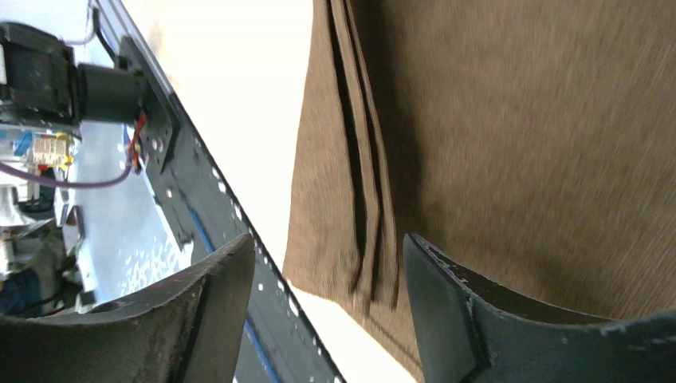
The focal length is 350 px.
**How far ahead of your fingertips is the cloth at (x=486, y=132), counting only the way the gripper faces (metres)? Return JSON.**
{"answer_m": 0.032}

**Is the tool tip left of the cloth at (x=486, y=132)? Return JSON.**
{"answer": true}

